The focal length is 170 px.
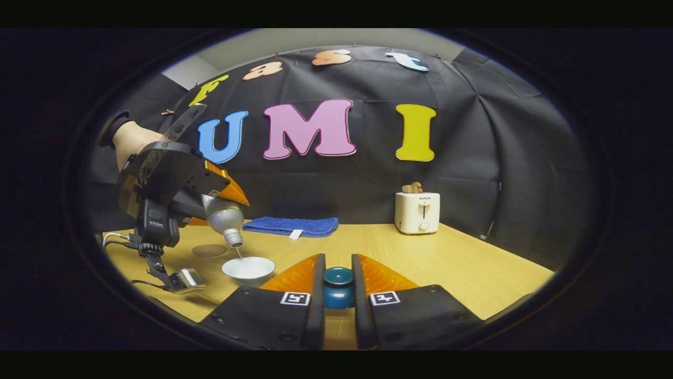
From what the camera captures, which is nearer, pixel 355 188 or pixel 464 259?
pixel 464 259

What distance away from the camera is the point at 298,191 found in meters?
0.666

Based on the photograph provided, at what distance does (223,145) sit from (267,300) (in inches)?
32.68

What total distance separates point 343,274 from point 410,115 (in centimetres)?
65.8

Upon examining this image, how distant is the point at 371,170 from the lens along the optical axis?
626 mm

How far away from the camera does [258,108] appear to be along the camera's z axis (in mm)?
597

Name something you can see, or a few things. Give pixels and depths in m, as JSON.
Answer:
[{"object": "small dark blue lid knob", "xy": [338, 287], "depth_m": 0.098}]

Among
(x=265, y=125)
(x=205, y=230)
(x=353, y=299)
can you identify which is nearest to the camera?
(x=353, y=299)

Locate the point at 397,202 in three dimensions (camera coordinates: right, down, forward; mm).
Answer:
(223, 35, 590)

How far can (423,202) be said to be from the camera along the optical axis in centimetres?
43.9

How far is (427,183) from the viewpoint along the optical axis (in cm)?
59.6

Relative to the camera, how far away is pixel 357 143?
23.60 inches

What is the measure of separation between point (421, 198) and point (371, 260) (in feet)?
1.261

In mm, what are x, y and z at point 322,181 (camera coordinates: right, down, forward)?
(-58, -54, 650)

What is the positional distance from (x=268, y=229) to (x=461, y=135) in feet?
2.836

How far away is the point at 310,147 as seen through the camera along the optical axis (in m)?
0.615

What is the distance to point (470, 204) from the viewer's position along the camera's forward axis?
53.4cm

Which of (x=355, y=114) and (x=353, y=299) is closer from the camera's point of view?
(x=353, y=299)
